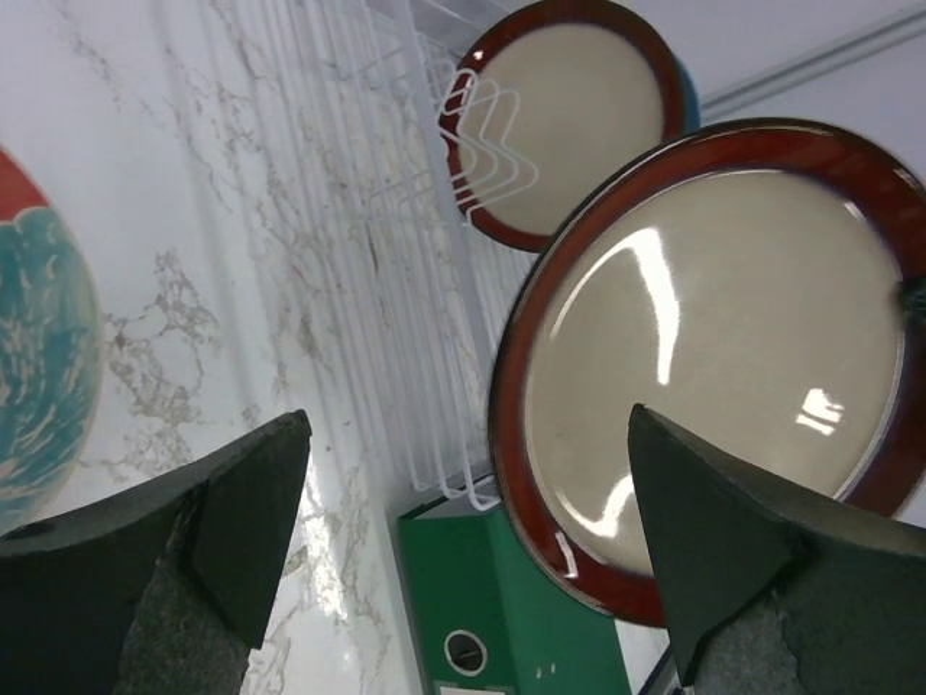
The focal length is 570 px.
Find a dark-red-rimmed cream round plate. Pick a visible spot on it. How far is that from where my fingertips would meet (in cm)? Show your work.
Where the fingertips would meet: pixel (464, 420), depth ≈ 14.9 cm
Dark-red-rimmed cream round plate: pixel (593, 76), depth ≈ 45.5 cm
Forward = object depth - fingertip depth = 45.5 - 14.9 = 30.6 cm
Right of the fingertips ≈ 10.1 cm
Down from the fingertips ≈ -23.9 cm
Distance = sqrt(forward^2 + right^2 + down^2) = sqrt(30.6^2 + 10.1^2 + (-23.9)^2) = 40.1 cm
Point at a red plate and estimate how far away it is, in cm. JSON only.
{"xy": [834, 158], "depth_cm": 20.4}
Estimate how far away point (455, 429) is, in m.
0.461
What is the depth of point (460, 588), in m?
0.356
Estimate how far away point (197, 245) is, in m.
0.315
